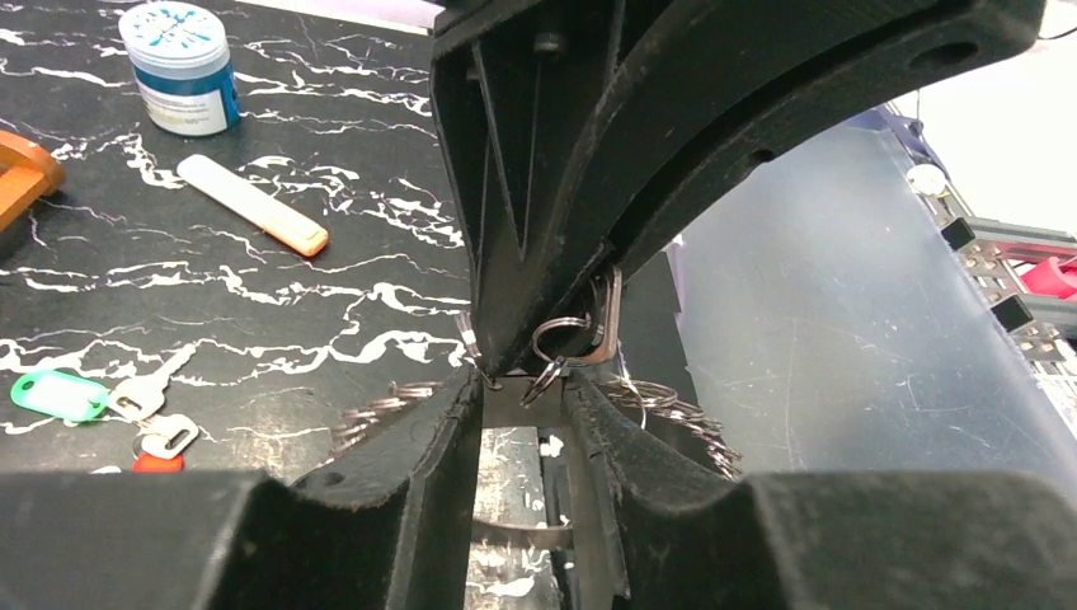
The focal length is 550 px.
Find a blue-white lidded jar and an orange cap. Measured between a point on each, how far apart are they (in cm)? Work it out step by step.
Blue-white lidded jar: at (184, 70), depth: about 37.7 cm
Orange cap: at (247, 202), depth: about 38.4 cm
Difference across the image: about 9.9 cm
Depth difference = 38.4 - 37.7 = 0.7 cm
Distance = sqrt(difference across the image^2 + depth difference^2) = sqrt(9.9^2 + 0.7^2) = 9.9 cm
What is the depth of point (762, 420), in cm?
41.2
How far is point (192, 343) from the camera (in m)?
0.332
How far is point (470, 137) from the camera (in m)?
0.133
